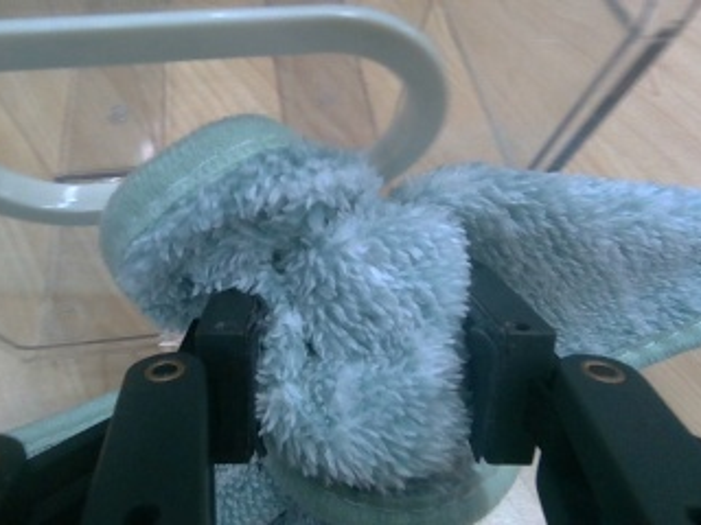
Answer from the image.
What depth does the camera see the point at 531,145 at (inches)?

Roughly 9.2 in

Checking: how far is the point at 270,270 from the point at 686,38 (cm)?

Roughly 30.3 cm

